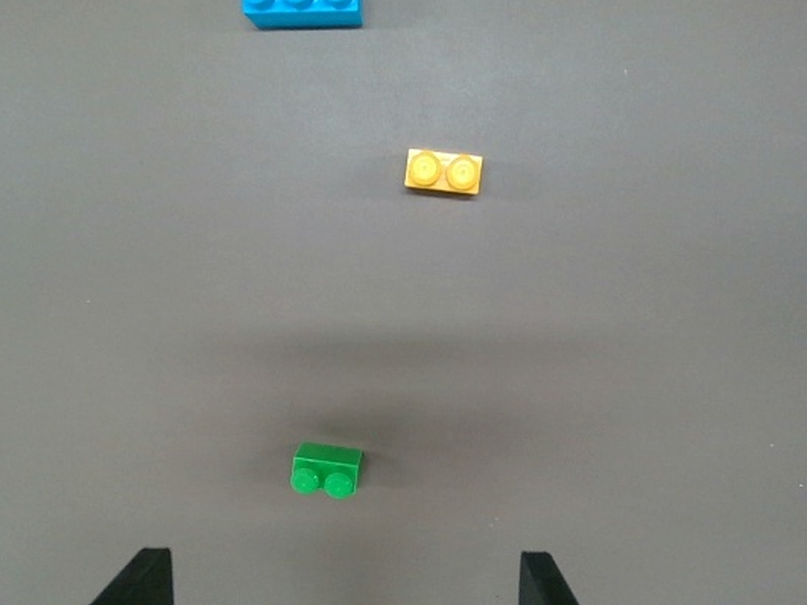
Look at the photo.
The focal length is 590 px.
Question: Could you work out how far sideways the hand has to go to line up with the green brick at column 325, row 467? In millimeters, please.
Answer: It comes to 47 millimeters left.

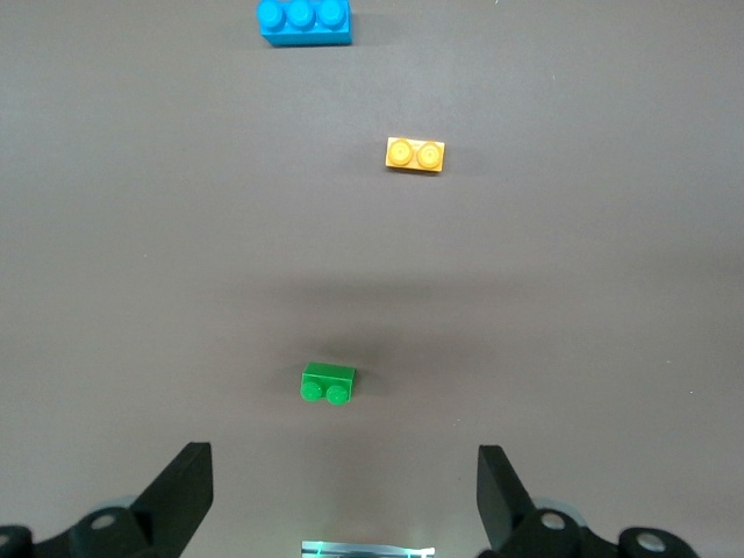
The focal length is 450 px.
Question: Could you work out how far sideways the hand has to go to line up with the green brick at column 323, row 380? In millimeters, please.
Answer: It comes to 55 millimeters left.

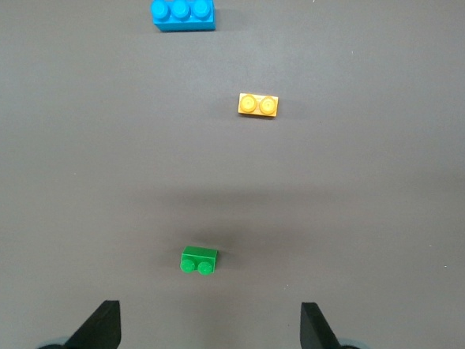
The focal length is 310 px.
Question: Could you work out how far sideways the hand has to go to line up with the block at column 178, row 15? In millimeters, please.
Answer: It comes to 70 millimeters left.

